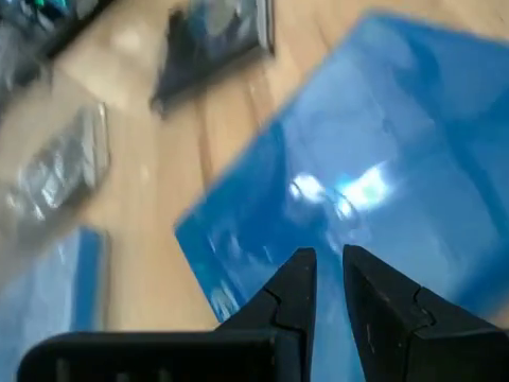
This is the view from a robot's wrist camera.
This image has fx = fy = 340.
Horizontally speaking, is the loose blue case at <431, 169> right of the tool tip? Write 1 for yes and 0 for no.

1

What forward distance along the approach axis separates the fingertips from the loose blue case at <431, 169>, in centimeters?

Roughly 3.5 cm.

